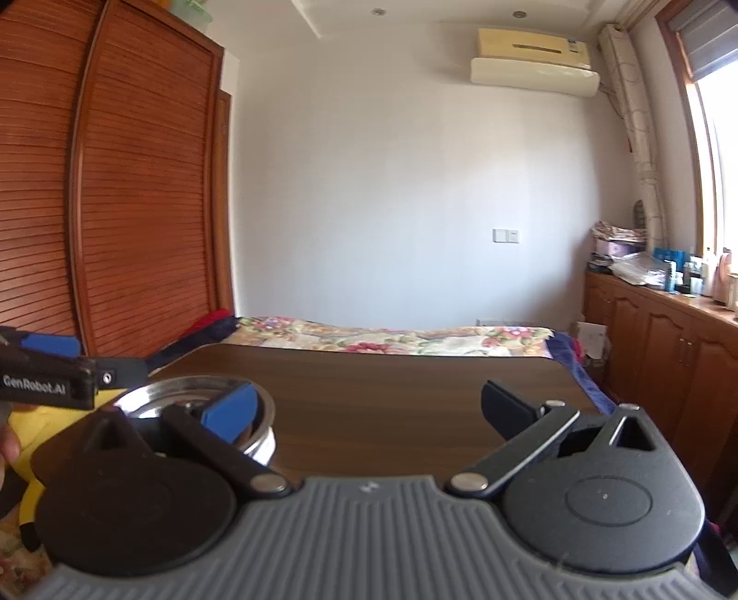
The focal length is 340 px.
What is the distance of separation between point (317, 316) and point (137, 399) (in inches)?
83.55

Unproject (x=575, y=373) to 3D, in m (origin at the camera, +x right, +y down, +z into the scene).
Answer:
(0.718, 0.249, 1.039)

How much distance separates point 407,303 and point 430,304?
149mm

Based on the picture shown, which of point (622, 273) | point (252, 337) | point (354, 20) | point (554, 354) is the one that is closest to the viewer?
point (554, 354)

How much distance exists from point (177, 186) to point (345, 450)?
4.036ft

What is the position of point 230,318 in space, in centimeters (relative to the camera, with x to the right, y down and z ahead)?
(-64.0, 6.8, 144.4)

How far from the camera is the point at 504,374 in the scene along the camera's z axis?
477 mm

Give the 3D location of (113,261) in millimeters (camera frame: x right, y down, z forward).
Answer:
(-814, -129, 837)

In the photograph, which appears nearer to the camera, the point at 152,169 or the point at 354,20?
the point at 152,169

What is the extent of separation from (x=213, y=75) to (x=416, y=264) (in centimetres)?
162.7

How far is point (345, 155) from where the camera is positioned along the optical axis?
2119mm

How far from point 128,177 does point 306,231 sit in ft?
4.812

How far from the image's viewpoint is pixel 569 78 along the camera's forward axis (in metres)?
1.530

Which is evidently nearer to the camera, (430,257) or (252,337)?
(252,337)

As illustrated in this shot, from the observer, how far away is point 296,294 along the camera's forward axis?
7.820 feet

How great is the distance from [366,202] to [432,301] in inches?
30.30

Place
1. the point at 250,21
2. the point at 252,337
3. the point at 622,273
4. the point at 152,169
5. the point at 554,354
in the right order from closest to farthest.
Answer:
the point at 152,169 < the point at 554,354 < the point at 252,337 < the point at 622,273 < the point at 250,21

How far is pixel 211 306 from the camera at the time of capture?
1.396 metres

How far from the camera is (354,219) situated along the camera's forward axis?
2197 millimetres

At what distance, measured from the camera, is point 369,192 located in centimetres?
214.3

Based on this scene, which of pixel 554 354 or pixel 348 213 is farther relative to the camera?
pixel 348 213

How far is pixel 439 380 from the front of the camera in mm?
475

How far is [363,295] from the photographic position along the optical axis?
2290 millimetres
